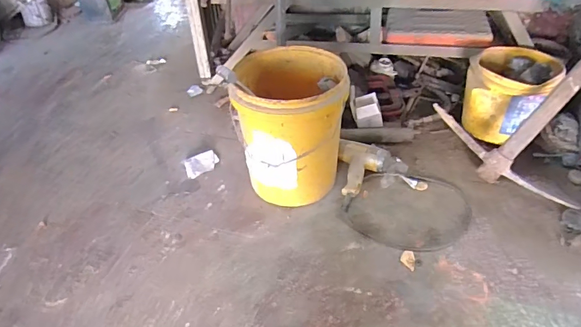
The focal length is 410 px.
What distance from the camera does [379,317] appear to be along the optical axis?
917 mm

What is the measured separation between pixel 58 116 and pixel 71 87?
0.272 metres

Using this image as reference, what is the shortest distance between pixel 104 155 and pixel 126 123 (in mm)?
191

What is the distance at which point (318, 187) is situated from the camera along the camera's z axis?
3.826 ft

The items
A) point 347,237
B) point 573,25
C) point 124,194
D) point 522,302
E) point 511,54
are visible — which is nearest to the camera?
point 522,302

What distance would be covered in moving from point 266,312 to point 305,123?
0.455m

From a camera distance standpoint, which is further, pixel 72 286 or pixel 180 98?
pixel 180 98

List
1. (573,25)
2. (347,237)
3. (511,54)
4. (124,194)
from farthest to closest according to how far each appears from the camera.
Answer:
1. (573,25)
2. (511,54)
3. (124,194)
4. (347,237)

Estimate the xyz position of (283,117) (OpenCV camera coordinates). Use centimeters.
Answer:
(-1.6, -11.1, 98.5)

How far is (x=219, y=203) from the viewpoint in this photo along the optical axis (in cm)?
122.7

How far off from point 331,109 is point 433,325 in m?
0.544

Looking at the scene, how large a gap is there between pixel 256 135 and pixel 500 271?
69.0 cm

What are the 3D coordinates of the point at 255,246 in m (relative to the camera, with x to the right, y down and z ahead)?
(-0.093, 0.220, 1.084)

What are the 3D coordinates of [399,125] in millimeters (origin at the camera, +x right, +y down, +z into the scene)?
(377, -131, 1419)

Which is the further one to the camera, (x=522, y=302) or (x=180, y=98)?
(x=180, y=98)

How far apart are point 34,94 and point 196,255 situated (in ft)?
4.191

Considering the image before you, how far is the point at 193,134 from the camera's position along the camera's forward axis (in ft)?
4.892

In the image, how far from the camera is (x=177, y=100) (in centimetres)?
168.6

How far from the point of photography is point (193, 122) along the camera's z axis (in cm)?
155.5

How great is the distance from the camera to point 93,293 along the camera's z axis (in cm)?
99.6

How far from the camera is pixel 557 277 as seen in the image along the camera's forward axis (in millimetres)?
981

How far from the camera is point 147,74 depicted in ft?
6.250

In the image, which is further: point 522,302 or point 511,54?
point 511,54
